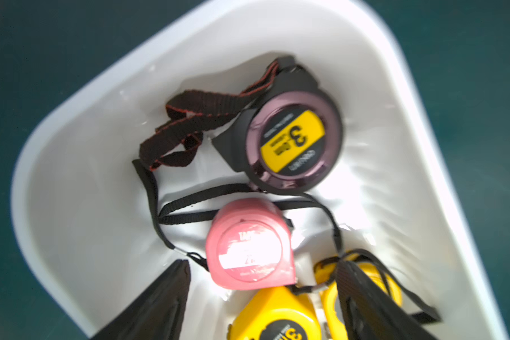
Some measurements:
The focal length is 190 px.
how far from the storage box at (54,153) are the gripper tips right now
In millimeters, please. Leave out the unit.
102
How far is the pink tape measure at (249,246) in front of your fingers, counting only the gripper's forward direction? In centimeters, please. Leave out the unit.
2.1
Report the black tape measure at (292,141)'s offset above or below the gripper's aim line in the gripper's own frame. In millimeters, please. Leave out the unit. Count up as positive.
+54
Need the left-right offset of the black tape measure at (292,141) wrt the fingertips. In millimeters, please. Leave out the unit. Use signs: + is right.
+14
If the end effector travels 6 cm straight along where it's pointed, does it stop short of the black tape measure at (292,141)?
Nope.
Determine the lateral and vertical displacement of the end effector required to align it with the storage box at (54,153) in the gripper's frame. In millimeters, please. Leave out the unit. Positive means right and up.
-83, +58
